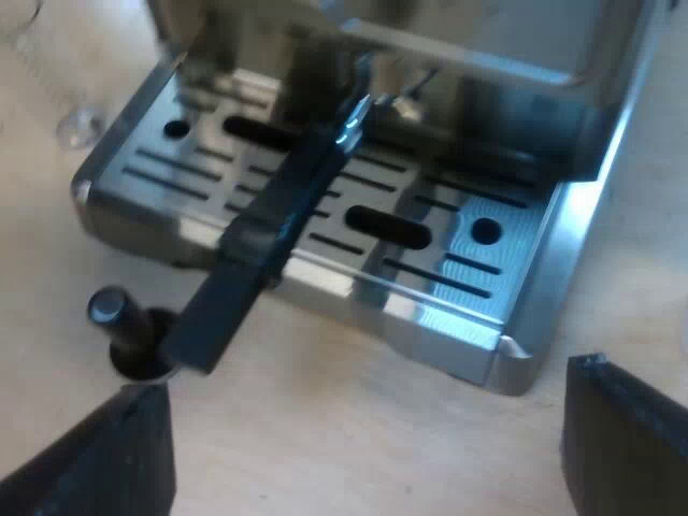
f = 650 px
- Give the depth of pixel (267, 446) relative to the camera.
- 400 mm
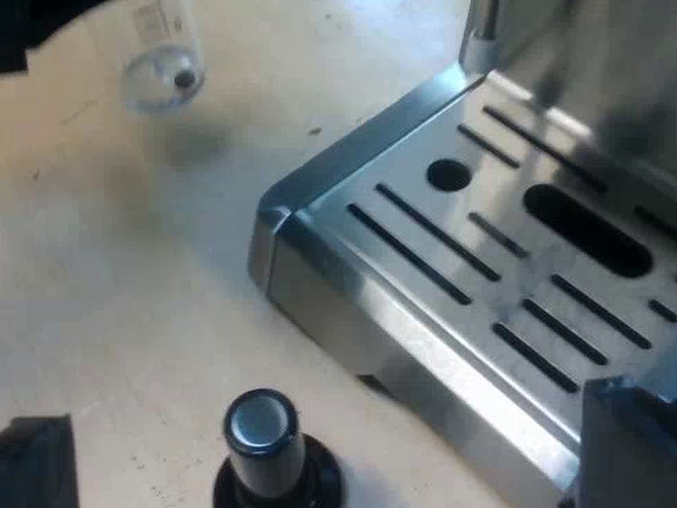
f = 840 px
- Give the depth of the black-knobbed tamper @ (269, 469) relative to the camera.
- 277 mm
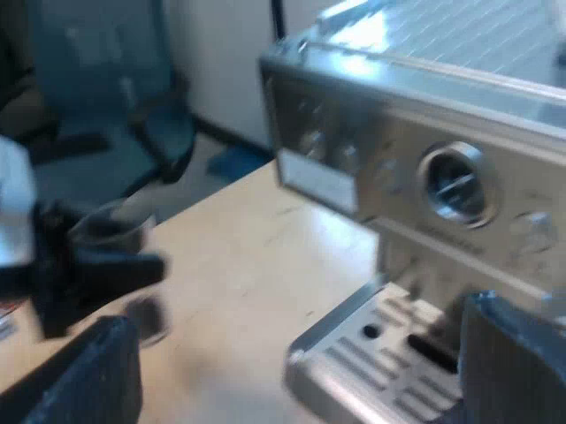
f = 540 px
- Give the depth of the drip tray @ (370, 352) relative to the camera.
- 484 mm
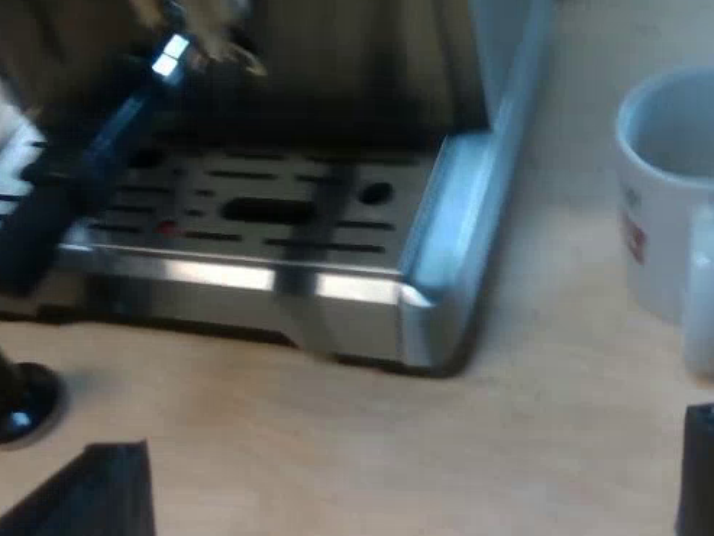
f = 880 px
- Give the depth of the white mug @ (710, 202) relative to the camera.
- 362 mm
